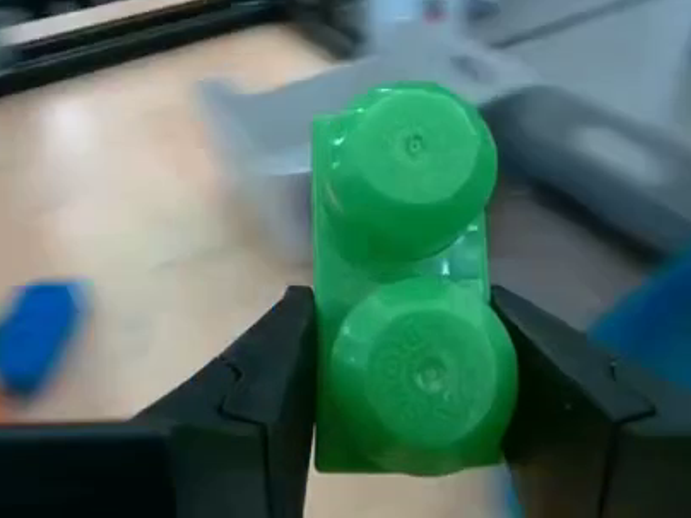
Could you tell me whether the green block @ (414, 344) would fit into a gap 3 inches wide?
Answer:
Yes
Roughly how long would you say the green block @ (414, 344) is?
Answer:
2.2 inches or so.
